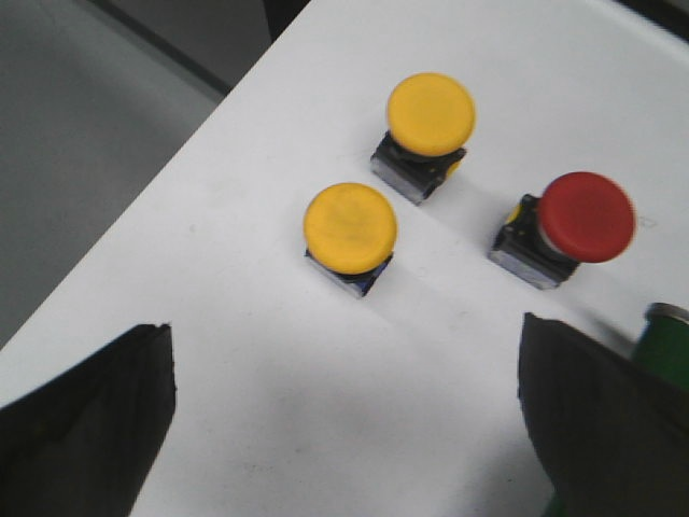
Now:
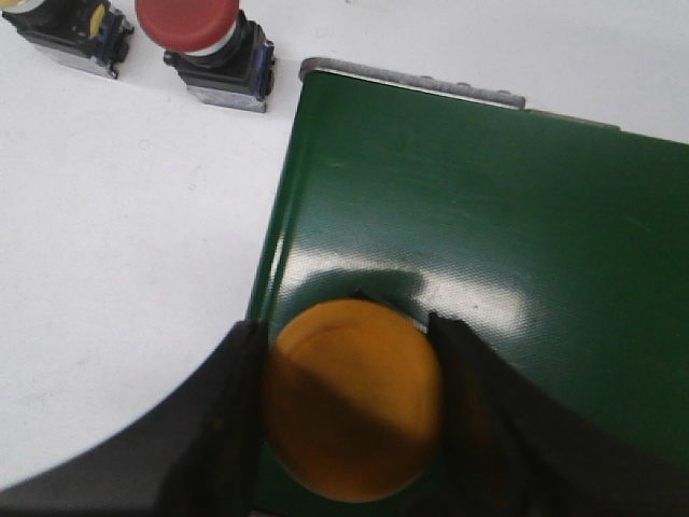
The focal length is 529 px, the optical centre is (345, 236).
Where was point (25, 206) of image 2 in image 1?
[299, 283]
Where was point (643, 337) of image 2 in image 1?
out of view
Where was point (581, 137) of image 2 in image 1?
out of view
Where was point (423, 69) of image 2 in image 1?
out of view
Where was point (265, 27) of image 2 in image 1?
hidden
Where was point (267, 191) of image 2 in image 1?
hidden
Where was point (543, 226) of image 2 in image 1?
out of view
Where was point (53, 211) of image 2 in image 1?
[322, 298]
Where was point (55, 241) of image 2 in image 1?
[314, 326]
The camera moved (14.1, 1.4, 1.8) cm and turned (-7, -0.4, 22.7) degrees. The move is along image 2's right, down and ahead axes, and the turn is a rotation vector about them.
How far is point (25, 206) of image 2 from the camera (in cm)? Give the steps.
Same point in image 1: (299, 283)
Lens distortion: small
Without the rotation = (299, 283) rotated by (7, 0.4, -22.7) degrees = (312, 233)
Parallax in x = 312 - 25 = 287 px
Pixels from centre = 312 - 345 = -33 px
Depth = (focal length * move right - pixels from centre * move ahead) / parallax = (529 * 14.1 - (-33) * 1.8) / 287 = (7458.9 - (-59.4)) / 287 = 7518.3 / 287 = 26.2 cm
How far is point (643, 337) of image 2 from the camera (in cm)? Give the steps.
Same point in image 1: out of view, so can't triangulate
Depth: about 17.3 cm
